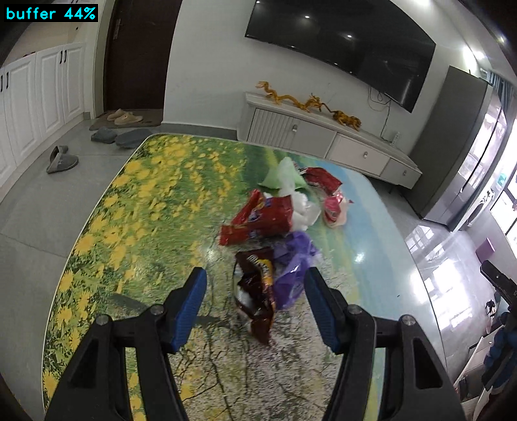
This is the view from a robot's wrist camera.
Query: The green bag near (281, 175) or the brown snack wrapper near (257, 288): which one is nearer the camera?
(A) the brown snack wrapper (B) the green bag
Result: (A)
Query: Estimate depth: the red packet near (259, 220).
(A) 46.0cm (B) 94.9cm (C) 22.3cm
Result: (C)
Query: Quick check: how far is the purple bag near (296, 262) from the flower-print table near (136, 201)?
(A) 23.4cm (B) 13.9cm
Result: (A)
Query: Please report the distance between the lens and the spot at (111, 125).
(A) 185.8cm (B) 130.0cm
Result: (B)
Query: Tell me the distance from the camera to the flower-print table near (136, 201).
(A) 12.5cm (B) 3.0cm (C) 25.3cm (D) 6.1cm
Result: (C)
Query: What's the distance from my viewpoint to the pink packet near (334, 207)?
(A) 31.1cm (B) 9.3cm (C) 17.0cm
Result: (A)
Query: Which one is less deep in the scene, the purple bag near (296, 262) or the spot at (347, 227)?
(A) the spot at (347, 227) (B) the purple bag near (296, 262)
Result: (B)
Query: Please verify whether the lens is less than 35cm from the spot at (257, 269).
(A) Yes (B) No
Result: (A)
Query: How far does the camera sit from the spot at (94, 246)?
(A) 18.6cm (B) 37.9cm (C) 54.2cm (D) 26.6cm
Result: (A)
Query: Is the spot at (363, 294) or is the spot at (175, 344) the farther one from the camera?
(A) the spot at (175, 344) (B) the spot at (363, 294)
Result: (B)
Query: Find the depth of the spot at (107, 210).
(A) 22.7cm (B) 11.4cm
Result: (A)
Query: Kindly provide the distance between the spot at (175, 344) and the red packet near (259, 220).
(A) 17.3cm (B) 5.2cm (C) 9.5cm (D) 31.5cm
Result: (A)
